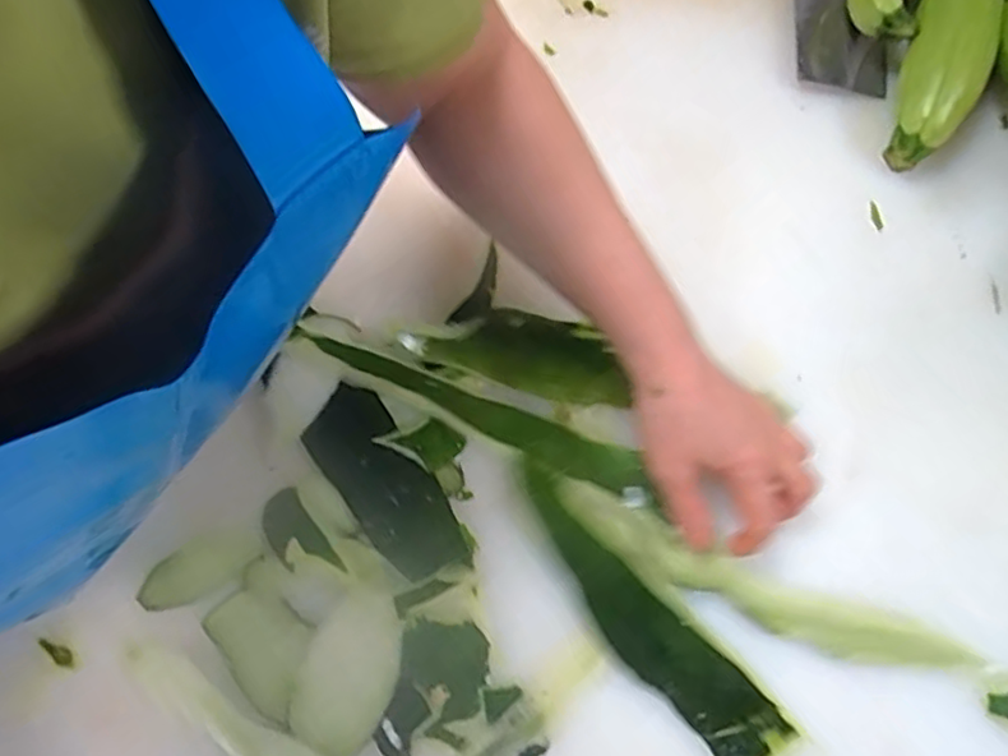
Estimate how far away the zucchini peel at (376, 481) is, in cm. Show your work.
Endpoints: (339, 384), (463, 563)
True size ≈ 13.0 cm
Size in pixels = √((463 − 339)² + (563 − 384)²) = 218 px
Focal length ≈ 750 px
Distance = focal length × true size / size in pixels = 750 × 13.0 / 218 = 44.7 cm
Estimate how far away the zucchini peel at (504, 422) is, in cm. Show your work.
Endpoints: (309, 340), (644, 470)
True size ≈ 22.2 cm
Size in pixels = √((644 − 309)² + (470 − 340)²) = 359 px
Distance = focal length × true size / size in pixels = 750 × 22.2 / 359 = 46.4 cm
